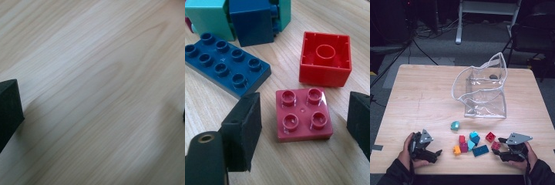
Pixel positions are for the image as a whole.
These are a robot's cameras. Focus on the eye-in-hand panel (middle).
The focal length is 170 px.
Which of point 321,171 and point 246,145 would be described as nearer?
point 246,145

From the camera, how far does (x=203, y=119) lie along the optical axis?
0.114 metres

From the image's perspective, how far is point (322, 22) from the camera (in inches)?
6.17

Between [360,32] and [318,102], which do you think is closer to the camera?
[318,102]

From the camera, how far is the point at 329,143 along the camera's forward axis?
0.099 metres

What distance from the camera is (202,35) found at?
13.4cm

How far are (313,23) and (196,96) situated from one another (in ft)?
0.389

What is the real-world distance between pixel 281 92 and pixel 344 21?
0.348 ft

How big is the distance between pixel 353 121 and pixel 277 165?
0.049 metres

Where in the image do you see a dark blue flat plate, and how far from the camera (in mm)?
(224, 64), 119 mm

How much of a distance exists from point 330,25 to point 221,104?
0.118 meters

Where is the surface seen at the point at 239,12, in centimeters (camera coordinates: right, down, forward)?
(-2.7, -5.6, 12.1)

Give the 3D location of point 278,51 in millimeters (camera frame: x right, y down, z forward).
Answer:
(1, -35, 141)

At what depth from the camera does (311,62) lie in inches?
4.62

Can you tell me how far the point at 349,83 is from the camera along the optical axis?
0.120 meters

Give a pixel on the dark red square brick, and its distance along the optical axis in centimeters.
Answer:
(303, 114), 10.0 centimeters

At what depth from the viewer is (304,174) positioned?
9.2 cm

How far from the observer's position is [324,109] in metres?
0.100

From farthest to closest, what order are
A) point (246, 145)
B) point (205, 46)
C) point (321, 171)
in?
point (205, 46) → point (321, 171) → point (246, 145)

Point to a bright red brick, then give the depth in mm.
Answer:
(325, 58), 105 mm
